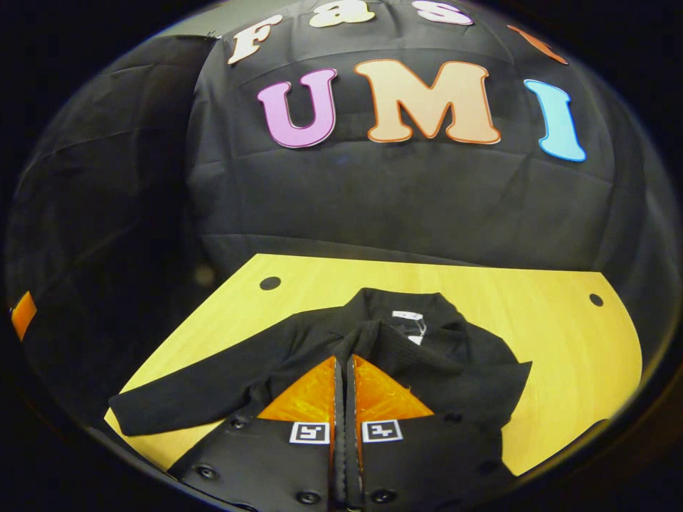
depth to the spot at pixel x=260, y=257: 72.4 cm.
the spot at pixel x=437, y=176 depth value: 58.7 cm.
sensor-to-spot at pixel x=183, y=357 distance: 33.0 cm.
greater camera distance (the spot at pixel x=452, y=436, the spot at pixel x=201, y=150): The spot at pixel x=201, y=150.
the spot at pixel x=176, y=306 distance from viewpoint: 90.4 cm.
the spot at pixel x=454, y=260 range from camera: 67.0 cm.
